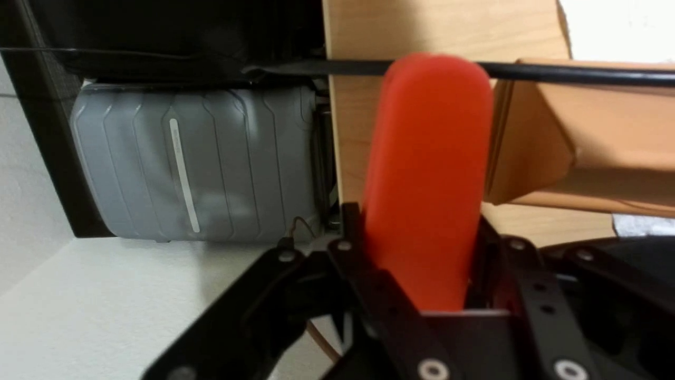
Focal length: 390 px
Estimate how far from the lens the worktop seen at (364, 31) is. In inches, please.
6.5 inches
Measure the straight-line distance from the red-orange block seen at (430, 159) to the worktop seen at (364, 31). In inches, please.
2.7 inches
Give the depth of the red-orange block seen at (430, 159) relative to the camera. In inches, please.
5.3 inches
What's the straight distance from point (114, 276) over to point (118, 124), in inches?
13.8 inches
